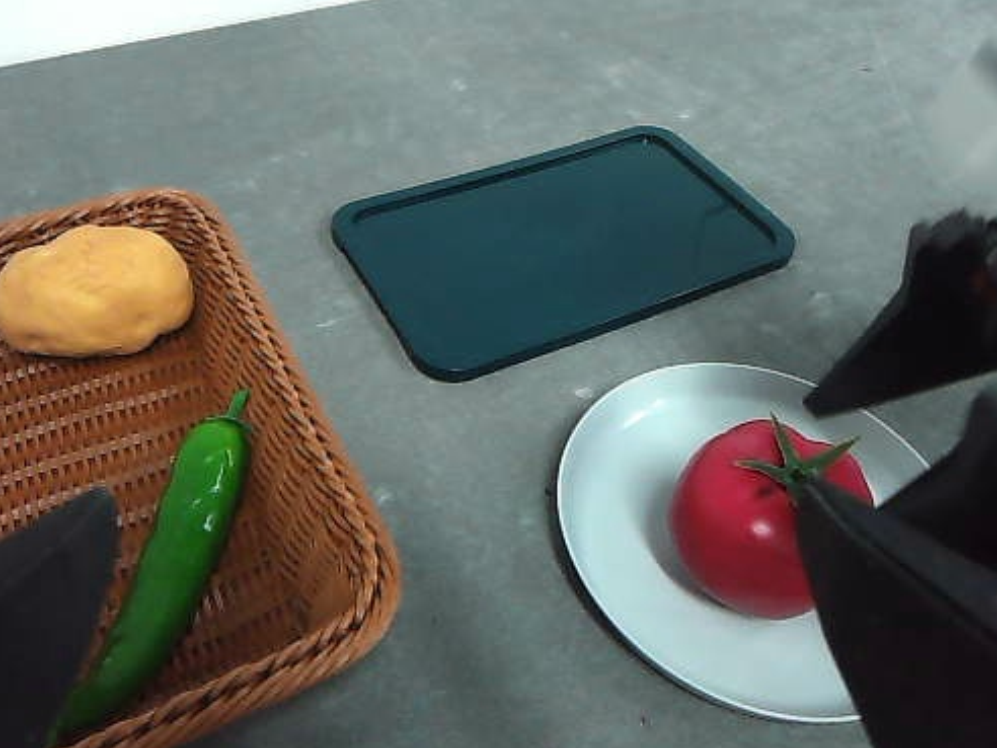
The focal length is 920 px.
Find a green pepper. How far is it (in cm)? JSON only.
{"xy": [199, 499], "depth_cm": 38.5}
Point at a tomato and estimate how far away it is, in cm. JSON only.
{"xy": [732, 509], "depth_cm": 37.0}
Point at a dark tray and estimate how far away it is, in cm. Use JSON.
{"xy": [497, 266], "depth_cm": 56.1}
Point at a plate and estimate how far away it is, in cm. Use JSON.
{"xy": [767, 667], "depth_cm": 38.3}
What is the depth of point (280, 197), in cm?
60.9
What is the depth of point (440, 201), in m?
0.608
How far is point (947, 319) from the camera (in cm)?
34.4
